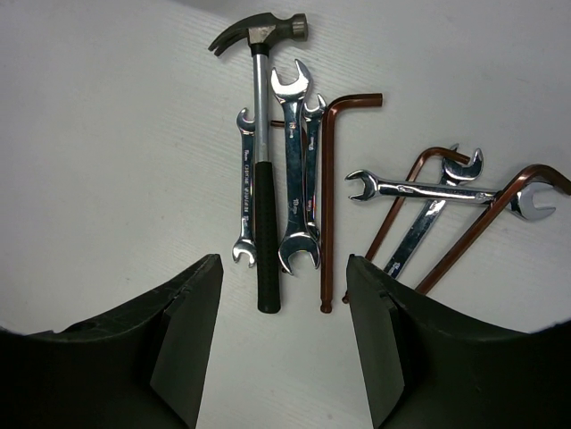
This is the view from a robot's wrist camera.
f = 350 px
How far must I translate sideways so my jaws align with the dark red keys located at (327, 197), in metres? About 0.04 metres to the right.
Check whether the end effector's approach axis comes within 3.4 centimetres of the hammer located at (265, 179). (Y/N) N
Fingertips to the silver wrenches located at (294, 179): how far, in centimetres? 15 centimetres in a straight line.
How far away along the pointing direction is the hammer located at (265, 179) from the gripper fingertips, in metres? Around 0.13 metres forward.
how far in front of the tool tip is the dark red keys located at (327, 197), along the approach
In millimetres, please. Approx. 112 millimetres.
